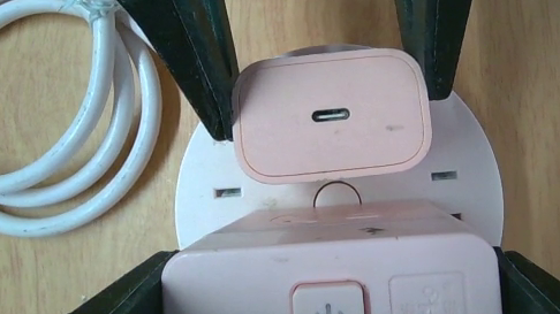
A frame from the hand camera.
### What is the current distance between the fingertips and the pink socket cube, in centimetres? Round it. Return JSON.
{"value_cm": 2}

